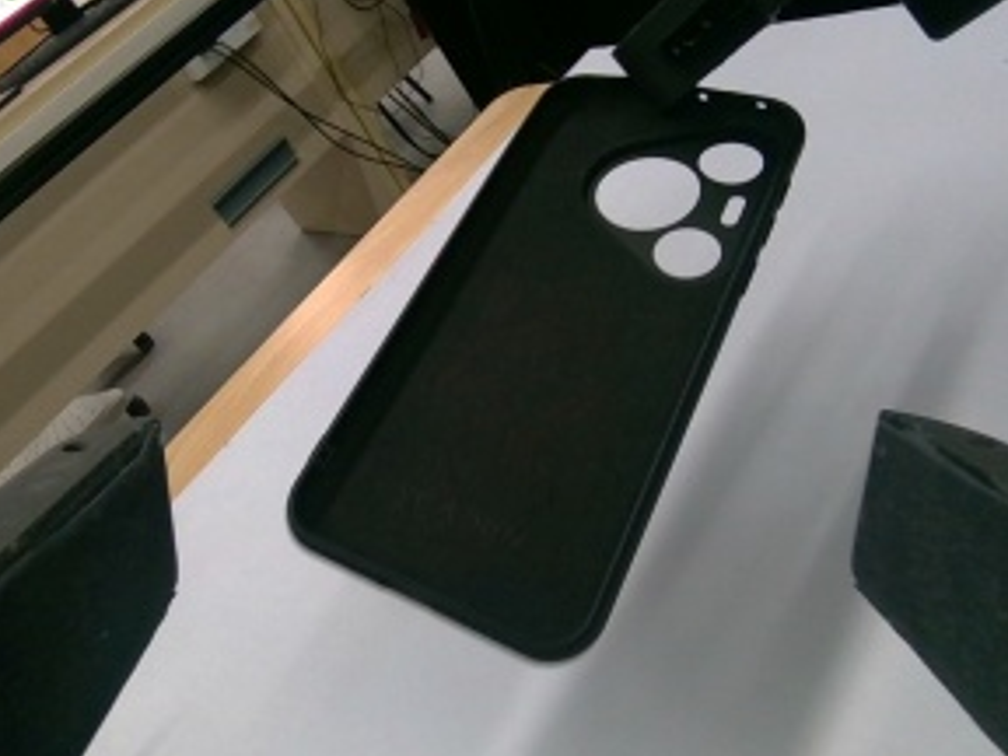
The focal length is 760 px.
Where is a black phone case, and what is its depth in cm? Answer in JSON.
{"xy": [481, 477], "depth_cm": 17.9}
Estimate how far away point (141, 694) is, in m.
0.351
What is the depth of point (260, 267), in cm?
219.9
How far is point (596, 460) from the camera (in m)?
0.174
